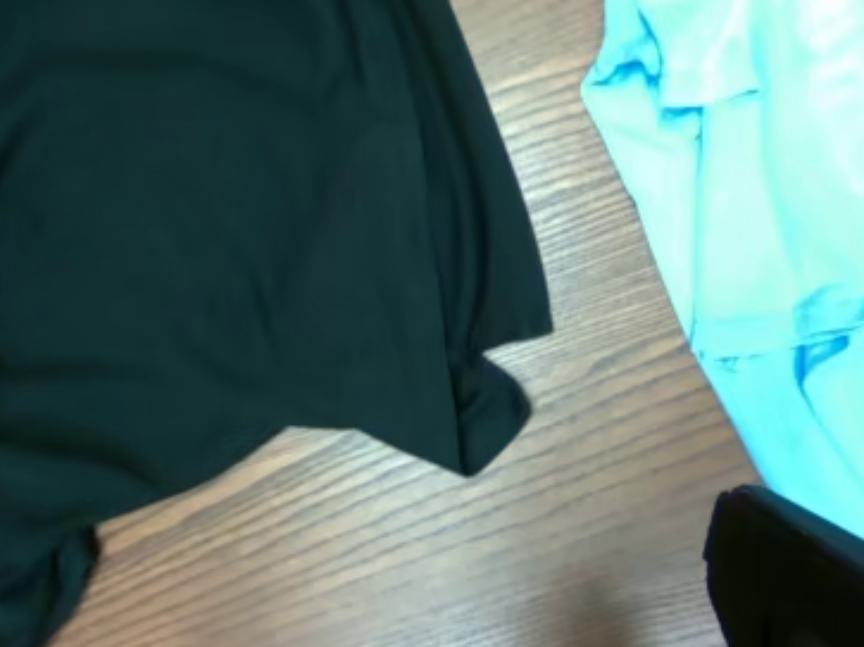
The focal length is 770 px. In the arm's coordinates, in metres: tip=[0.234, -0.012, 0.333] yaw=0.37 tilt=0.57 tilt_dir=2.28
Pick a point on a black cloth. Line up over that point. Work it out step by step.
Black cloth: pixel (127, 224)
Where the gripper would land: (477, 371)
Offset right in the picture ≈ -0.221 m
Offset up in the picture ≈ 0.087 m
Picture right, in the arm's axes = (cos(yaw), sin(yaw)) = (cos(0.37), sin(0.37)) = (0.932, 0.362)
Picture up, in the arm's axes = (-sin(yaw), cos(yaw)) = (-0.362, 0.932)
Move = offset right × picture right + offset up × picture up = -0.221 × (0.932, 0.362) + 0.087 × (-0.362, 0.932) = (-0.237, 0.001) m
New position = tip + move = (0.234, -0.012) + (-0.237, 0.001) = (-0.003, -0.011) m
Distance to move = √((-0.237)² + 0.001²) = 0.237 m
Already lined up (within 0.02 m)? 0.237 ≥ 0.02, so no
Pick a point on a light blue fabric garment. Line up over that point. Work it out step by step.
Light blue fabric garment: pixel (777, 101)
Where the gripper would land: (477, 371)
Offset right in the picture ≈ 0.155 m
Offset up in the picture ≈ 0.142 m
Picture right, in the arm's axes = (cos(yaw), sin(yaw)) = (cos(0.37), sin(0.37)) = (0.932, 0.362)
Picture up, in the arm's axes = (-sin(yaw), cos(yaw)) = (-0.362, 0.932)
Move = offset right × picture right + offset up × picture up = 0.155 × (0.932, 0.362) + 0.142 × (-0.362, 0.932) = (0.093, 0.188) m
New position = tip + move = (0.234, -0.012) + (0.093, 0.188) = (0.327, 0.176) m
Distance to move = √(0.093² + 0.188²) = 0.210 m
Already lined up (within 0.02 m)? 0.210 ≥ 0.02, so no
